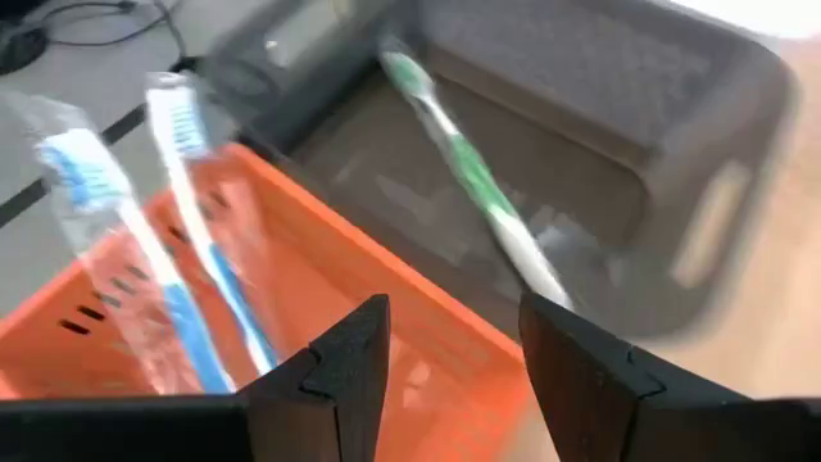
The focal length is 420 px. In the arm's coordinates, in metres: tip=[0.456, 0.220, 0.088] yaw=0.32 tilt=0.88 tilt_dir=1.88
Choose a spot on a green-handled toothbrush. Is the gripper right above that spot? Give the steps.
Green-handled toothbrush: pixel (468, 180)
Spot straight below the gripper: (435, 373)
Offset right in the picture ≈ 0.019 m
Offset up in the picture ≈ 0.093 m
Picture right, in the arm's axes = (cos(yaw), sin(yaw)) = (cos(0.32), sin(0.32)) = (0.949, 0.315)
Picture up, in the arm's axes = (-sin(yaw), cos(yaw)) = (-0.315, 0.949)
Move = offset right · picture right + offset up · picture up = 0.019 · (0.949, 0.315) + 0.093 · (-0.315, 0.949) = (-0.011, 0.094) m
Target = tip + move = (0.456, 0.220) + (-0.011, 0.094) = (0.445, 0.314) m
Length of the move = √((-0.011)² + 0.094²) = 0.095 m
Lined up (within 0.02 m)? 0.095 ≥ 0.02, so no
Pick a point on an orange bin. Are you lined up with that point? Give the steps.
Orange bin: pixel (321, 268)
Spot straight below the gripper: (435, 373)
Offset right in the picture ≈ -0.053 m
Offset up in the picture ≈ 0.047 m
Picture right, in the arm's axes = (cos(yaw), sin(yaw)) = (cos(0.32), sin(0.32)) = (0.949, 0.315)
Picture up, in the arm's axes = (-sin(yaw), cos(yaw)) = (-0.315, 0.949)
Move = offset right · picture right + offset up · picture up = -0.053 · (0.949, 0.315) + 0.047 · (-0.315, 0.949) = (-0.065, 0.028) m
Target = tip + move = (0.456, 0.220) + (-0.065, 0.028) = (0.391, 0.248) m
Length of the move = √((-0.065)² + 0.028²) = 0.071 m
Lined up (within 0.02 m)? 0.071 ≥ 0.02, so no
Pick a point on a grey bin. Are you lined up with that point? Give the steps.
Grey bin: pixel (642, 153)
Spot straight below the gripper: (435, 373)
Offset right in the picture ≈ 0.116 m
Offset up in the picture ≈ 0.113 m
Picture right, in the arm's axes = (cos(yaw), sin(yaw)) = (cos(0.32), sin(0.32)) = (0.949, 0.315)
Picture up, in the arm's axes = (-sin(yaw), cos(yaw)) = (-0.315, 0.949)
Move = offset right · picture right + offset up · picture up = 0.116 · (0.949, 0.315) + 0.113 · (-0.315, 0.949) = (0.074, 0.144) m
Target = tip + move = (0.456, 0.220) + (0.074, 0.144) = (0.530, 0.364) m
Length of the move = √(0.074² + 0.144²) = 0.162 m
Lined up (within 0.02 m)? 0.162 ≥ 0.02, so no
